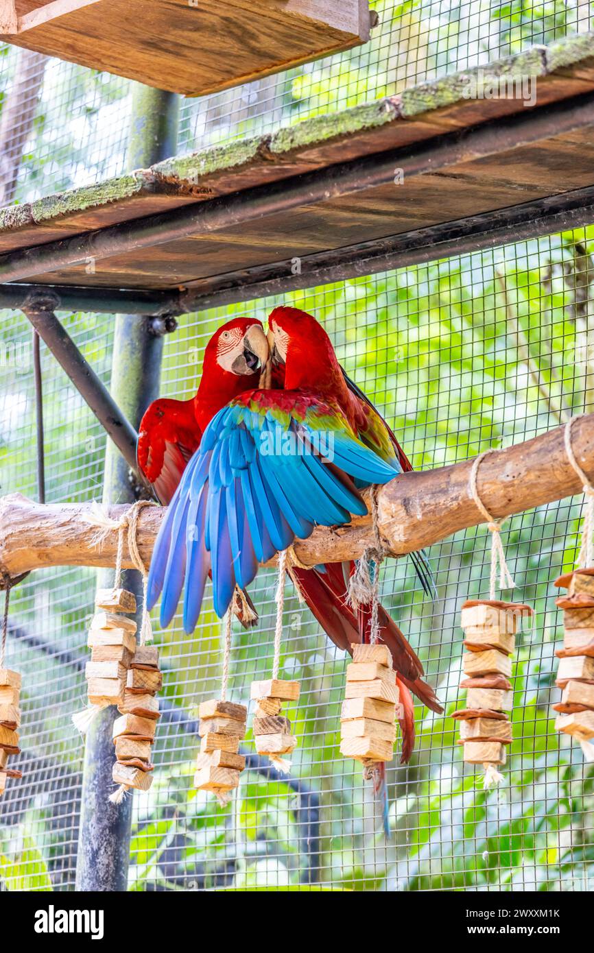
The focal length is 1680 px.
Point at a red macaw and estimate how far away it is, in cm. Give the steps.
Location: (337, 574)
Opposite edges: (300, 310), (406, 760)
Apparent size = sqrt((406 - 300)**2 + (760 - 310)**2) = 462 px
Real size ~ 75.9 cm
Distance from the camera = focal length * real size / apparent size = 1680 * 75.9 / 462 = 276.0 cm
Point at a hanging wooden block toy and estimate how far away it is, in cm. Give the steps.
Location: (489, 659)
Opposite edges: (486, 787), (489, 450)
Apparent size = sqrt((489 - 486)**2 + (787 - 450)**2) = 337 px
Real size ~ 44.5 cm
Distance from the camera = focal length * real size / apparent size = 1680 * 44.5 / 337 = 221.8 cm
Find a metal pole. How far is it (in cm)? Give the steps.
Location: (116, 486)
Opposite edges: (99, 886), (151, 92)
Apparent size = sqrt((151 - 99)**2 + (886 - 92)**2) = 796 px
Real size ~ 154.9 cm
Distance from the camera = focal length * real size / apparent size = 1680 * 154.9 / 796 = 326.9 cm
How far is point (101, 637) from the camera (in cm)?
257.0
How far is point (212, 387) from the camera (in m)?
2.860
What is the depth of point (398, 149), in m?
2.210
